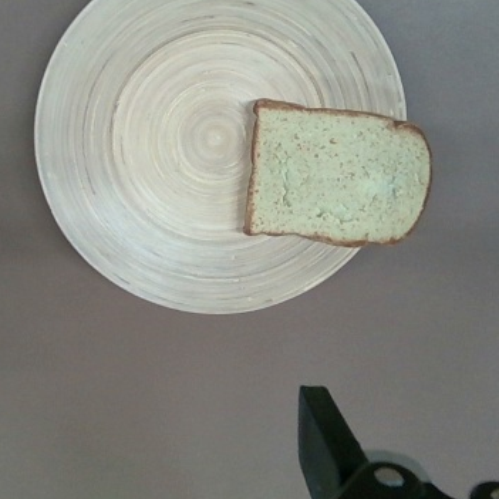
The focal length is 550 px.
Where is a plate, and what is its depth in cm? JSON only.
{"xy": [158, 71], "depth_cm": 45.9}
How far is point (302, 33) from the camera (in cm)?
44.3
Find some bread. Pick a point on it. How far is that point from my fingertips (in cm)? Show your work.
Where the fingertips would meet: pixel (139, 399), depth ≈ 16.4 cm
Bread: pixel (341, 176), depth ≈ 44.7 cm
Forward = object depth - fingertip depth = 44.7 - 16.4 = 28.3 cm
Right of the fingertips ≈ 14.7 cm
Down from the fingertips ≈ -7.4 cm
Distance = √(forward² + right² + down²) = √(28.3² + 14.7² + (-7.4)²) = 32.7 cm
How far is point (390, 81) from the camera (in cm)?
44.0
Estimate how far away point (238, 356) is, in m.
0.55
